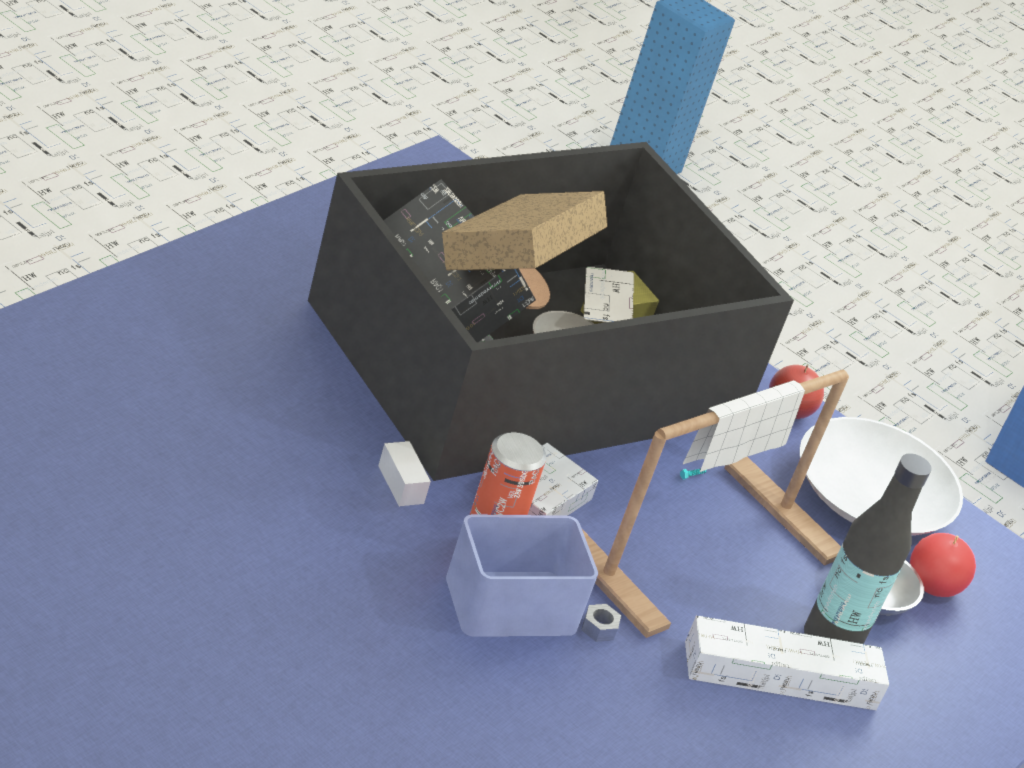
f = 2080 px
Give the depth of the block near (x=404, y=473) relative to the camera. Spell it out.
Two hundred four centimetres

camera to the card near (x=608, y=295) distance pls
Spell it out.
Two hundred thirty-two centimetres

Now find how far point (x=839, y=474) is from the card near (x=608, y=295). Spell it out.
Thirty-two centimetres

